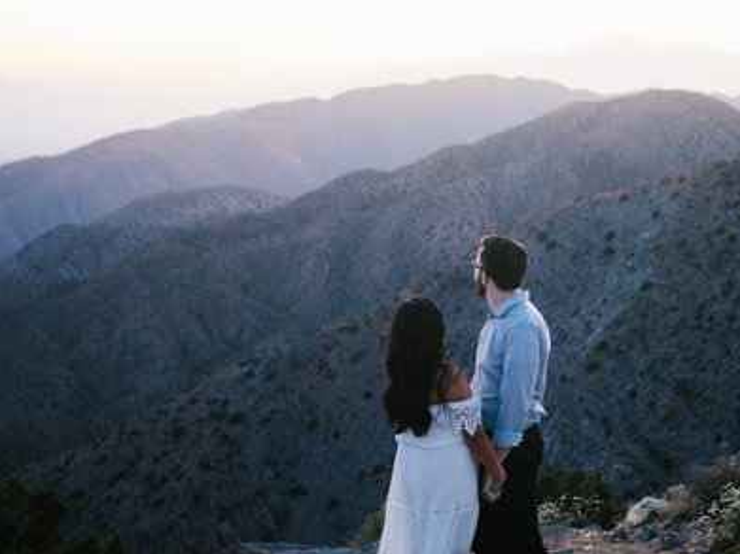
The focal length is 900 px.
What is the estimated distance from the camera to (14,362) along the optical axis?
57.4m

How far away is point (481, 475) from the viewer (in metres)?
5.32

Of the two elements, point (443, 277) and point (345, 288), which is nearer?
point (443, 277)

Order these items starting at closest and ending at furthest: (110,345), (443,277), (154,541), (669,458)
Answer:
(669,458) → (154,541) → (443,277) → (110,345)

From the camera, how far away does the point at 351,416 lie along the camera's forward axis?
3583 cm

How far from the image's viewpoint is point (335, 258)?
6463cm

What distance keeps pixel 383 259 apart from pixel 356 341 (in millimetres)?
23079

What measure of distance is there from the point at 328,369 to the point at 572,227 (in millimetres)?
12295

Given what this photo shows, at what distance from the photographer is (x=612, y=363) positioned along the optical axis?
31258mm

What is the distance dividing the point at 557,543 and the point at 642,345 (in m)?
20.3

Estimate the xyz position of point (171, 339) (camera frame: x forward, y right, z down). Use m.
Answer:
(59.41, -12.18, 3.89)

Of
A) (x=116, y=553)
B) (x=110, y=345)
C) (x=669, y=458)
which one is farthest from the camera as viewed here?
(x=110, y=345)

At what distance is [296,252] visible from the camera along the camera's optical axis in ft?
218

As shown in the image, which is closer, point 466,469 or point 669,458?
point 466,469

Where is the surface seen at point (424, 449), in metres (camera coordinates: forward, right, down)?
(5.20, 0.32, 0.99)

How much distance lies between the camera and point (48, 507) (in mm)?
13542

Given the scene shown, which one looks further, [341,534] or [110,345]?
[110,345]

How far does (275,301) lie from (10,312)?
61.5ft

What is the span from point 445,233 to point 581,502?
4821 centimetres

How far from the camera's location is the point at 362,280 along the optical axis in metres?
61.6

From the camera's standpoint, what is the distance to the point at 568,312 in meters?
35.3

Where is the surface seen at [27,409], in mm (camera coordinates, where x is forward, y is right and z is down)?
(52826, -18280, 7173)

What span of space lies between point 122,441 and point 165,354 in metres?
20.0
